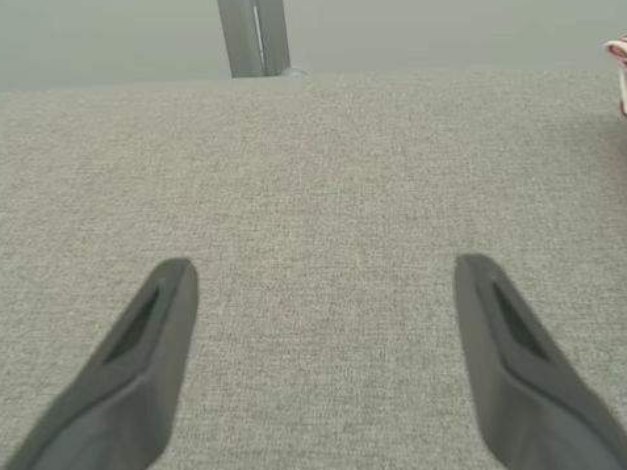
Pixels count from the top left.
**Question:** Can you tell how far the spot at <334, 365> is from the camera?
**Answer:** 22.3 centimeters.

**Question:** How far does the camera sit from the spot at <249, 147>?
**Answer:** 34.5 centimeters.

**Question:** Give me the depth of the spot at <352, 101>.
**Answer:** 39.1 centimeters.

**Question:** Give the depth of the spot at <593, 192> relative to the camera.
**Answer:** 28.7 centimeters.

**Question:** What's the depth of the spot at <598, 112> in this frame?
**Answer:** 35.1 centimeters.

**Question:** Find how much deeper the spot at <239, 170> is than the spot at <320, 448> in this image.
**Answer:** 12.5 centimeters.

**Question:** Please estimate how far the spot at <598, 112> lies from the spot at <320, 448>.
**Answer:** 25.1 centimeters.

